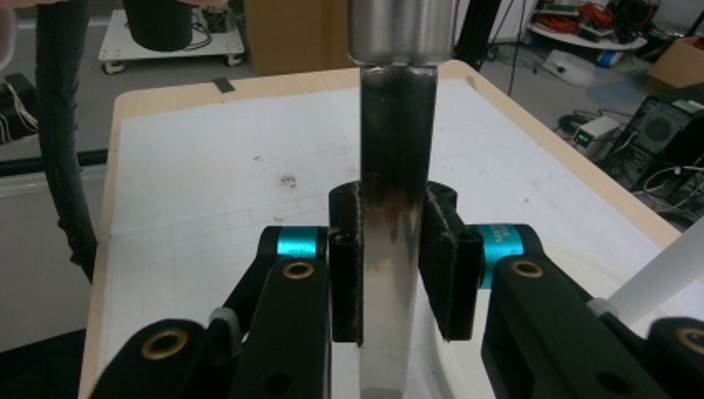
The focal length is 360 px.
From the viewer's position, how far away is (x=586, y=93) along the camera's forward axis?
7.022ft

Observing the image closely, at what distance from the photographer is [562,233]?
1.205 feet

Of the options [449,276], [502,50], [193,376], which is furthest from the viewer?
[502,50]

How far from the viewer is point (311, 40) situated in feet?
6.173

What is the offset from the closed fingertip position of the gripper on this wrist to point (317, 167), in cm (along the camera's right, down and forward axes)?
(-4.7, -4.3, 29.8)

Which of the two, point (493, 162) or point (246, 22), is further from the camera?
point (246, 22)

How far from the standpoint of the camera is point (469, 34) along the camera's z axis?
1.332 meters

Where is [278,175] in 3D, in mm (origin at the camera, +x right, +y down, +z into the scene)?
(-81, -26, 394)

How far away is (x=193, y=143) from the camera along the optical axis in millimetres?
422

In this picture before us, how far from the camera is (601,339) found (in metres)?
0.050

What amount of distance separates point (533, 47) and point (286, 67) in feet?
6.022

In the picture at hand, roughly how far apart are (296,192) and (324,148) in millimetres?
82

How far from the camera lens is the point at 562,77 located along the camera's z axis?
7.465ft

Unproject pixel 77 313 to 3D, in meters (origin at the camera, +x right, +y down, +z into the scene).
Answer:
(-0.713, 0.297, 0.929)

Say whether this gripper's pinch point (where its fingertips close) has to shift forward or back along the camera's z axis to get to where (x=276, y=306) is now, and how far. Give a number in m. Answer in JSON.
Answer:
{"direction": "back", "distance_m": 0.054}

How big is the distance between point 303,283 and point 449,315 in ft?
0.112

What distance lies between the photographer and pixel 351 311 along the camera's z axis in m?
0.083

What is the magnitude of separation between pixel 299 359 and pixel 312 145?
40.2 cm

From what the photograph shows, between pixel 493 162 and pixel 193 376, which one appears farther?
pixel 493 162

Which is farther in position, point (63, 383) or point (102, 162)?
point (102, 162)

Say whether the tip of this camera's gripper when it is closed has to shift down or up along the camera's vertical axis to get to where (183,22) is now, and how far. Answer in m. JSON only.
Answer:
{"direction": "up", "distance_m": 0.078}

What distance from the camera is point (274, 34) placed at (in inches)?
71.25

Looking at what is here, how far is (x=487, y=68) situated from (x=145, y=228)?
235.2 centimetres

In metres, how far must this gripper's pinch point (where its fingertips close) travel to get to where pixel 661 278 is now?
0.184

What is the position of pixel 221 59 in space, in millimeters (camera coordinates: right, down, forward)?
(-728, -781, 2008)

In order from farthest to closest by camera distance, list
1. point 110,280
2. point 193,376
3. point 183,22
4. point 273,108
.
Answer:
point 273,108 → point 110,280 → point 183,22 → point 193,376

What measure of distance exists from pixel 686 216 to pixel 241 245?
1729mm
